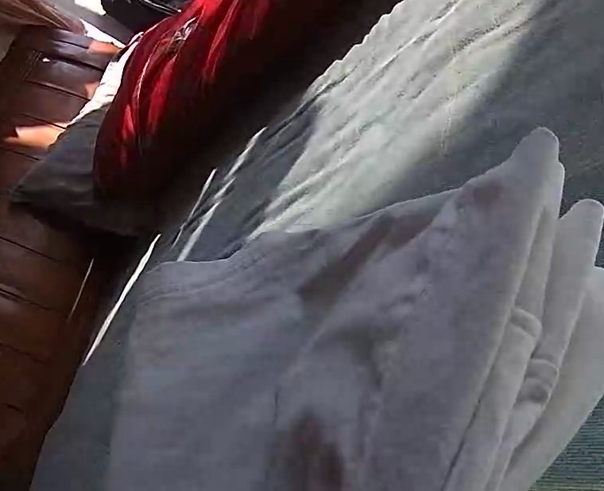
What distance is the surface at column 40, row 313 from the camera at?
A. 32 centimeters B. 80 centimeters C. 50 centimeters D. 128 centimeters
D
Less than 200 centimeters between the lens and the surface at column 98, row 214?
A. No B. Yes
B
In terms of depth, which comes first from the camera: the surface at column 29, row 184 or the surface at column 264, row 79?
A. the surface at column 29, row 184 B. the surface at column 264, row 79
B
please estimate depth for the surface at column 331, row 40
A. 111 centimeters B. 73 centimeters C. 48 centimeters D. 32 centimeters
B
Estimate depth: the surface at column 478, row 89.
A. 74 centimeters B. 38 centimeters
B
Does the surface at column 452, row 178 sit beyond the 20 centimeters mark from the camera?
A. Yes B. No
A
